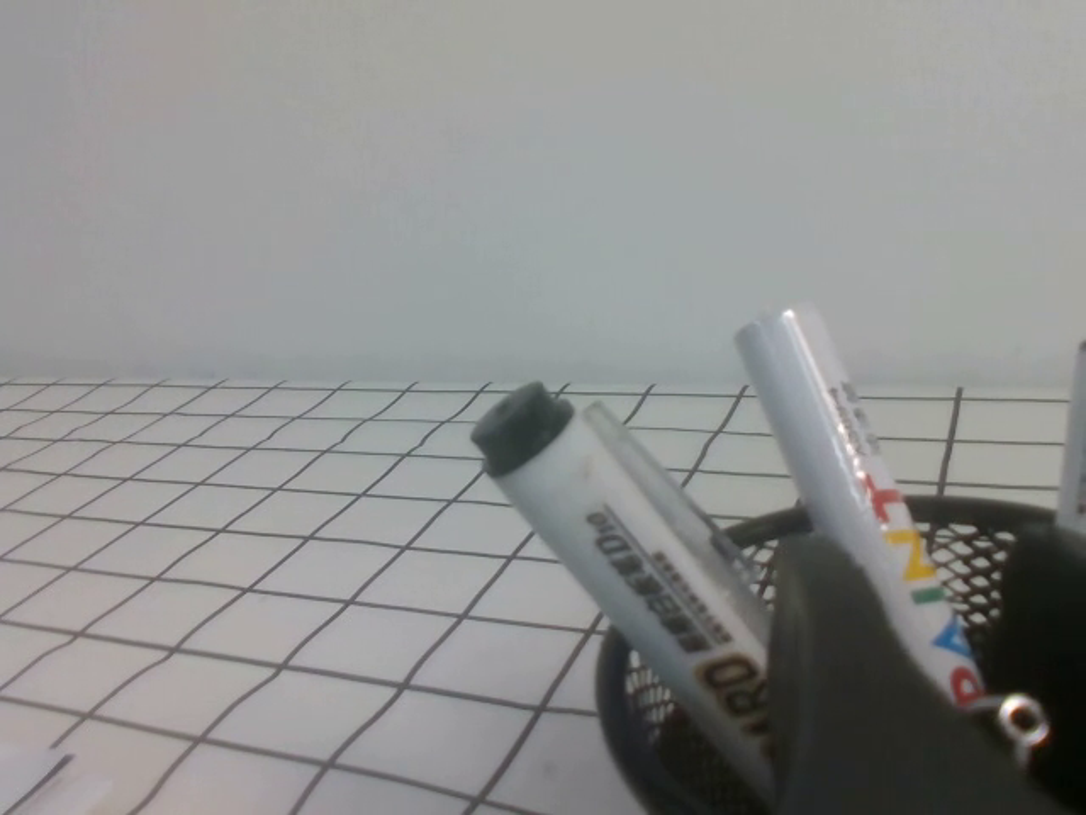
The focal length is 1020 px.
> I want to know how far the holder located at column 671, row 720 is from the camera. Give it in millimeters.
Depth: 159mm.
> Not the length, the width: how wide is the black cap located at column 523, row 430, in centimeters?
Just about 1.3cm.
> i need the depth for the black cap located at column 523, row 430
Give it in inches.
I'd estimate 5.5in.
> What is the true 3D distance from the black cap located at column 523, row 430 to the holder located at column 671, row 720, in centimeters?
5.4cm or so.
